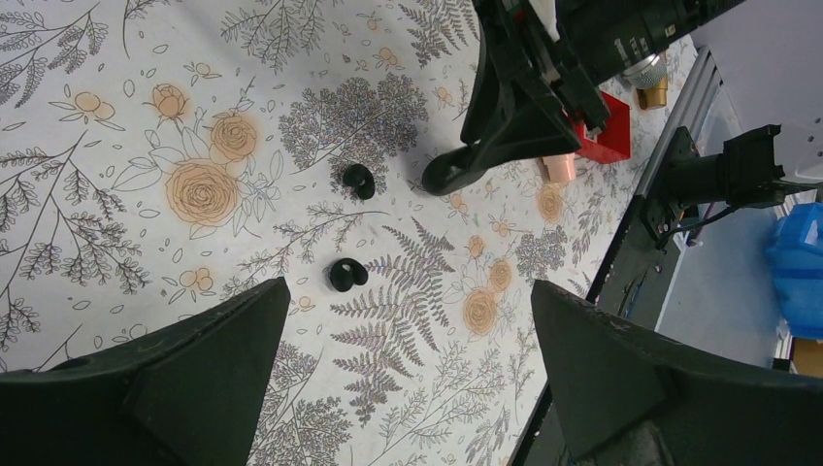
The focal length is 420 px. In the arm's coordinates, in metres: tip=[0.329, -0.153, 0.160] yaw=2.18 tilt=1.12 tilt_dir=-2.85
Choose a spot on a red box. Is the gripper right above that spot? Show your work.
Red box: at (607, 149)
Spot straight below the gripper: (283, 294)
Gap right in the picture ≈ 0.330 m
Gap up in the picture ≈ 0.159 m
Picture right, in the arm's axes = (cos(yaw), sin(yaw)) = (cos(2.18), sin(2.18)) = (-0.572, 0.820)
Picture up, in the arm's axes = (-sin(yaw), cos(yaw)) = (-0.820, -0.572)
Move = gap right · picture right + gap up · picture up = 0.330 · (-0.572, 0.820) + 0.159 · (-0.820, -0.572) = (-0.319, 0.180) m
New position = tip + move = (0.329, -0.153) + (-0.319, 0.180) = (0.010, 0.027) m
Length of the move = √((-0.319)² + 0.180²) = 0.366 m
Lined up (within 0.02 m)? 0.366 ≥ 0.02, so no
